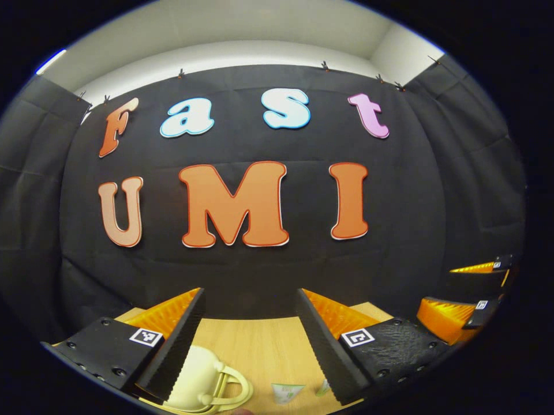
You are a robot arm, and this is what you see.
### Estimate the distance between the camera and the spot at pixel 222,314.
a) 94.0 centimetres
b) 46.2 centimetres
c) 32.4 centimetres
d) 65.9 centimetres
d

### What's the distance to the table @ 258,351 from the camera position?
a) 67.9 centimetres
b) 44.6 centimetres
b

### What's the range from the camera to the spot at pixel 253,181?
a) 140.9 centimetres
b) 299.5 centimetres
c) 636.6 centimetres
d) 66.3 centimetres
d

### is the spot at pixel 192,191 closer than 100 centimetres to the camera
a) Yes
b) No
a

### Measure the spot at pixel 337,105 to the table @ 258,351, straight line.
a) 117.2 centimetres
b) 215.9 centimetres
a

